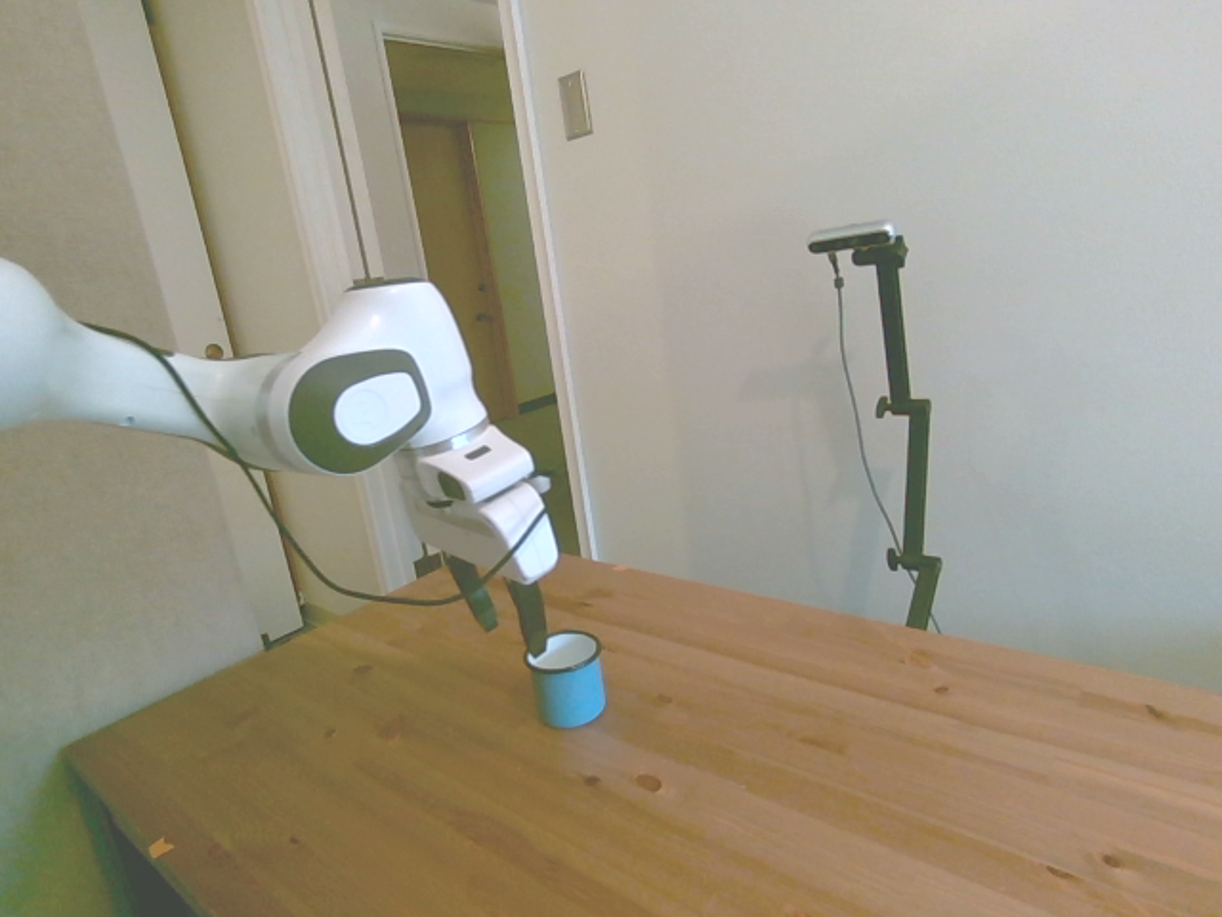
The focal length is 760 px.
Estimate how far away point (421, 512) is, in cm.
72.3
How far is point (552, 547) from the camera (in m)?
0.625
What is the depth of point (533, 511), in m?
0.614
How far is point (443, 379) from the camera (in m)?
0.607
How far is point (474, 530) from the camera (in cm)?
64.9
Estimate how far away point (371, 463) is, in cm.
56.1
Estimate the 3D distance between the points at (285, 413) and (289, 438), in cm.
1.8
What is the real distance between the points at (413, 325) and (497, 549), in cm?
19.3
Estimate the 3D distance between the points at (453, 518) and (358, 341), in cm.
18.9
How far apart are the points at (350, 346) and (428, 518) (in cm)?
21.1
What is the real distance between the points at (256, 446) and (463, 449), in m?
0.155
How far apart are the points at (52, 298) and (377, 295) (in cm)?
20.5
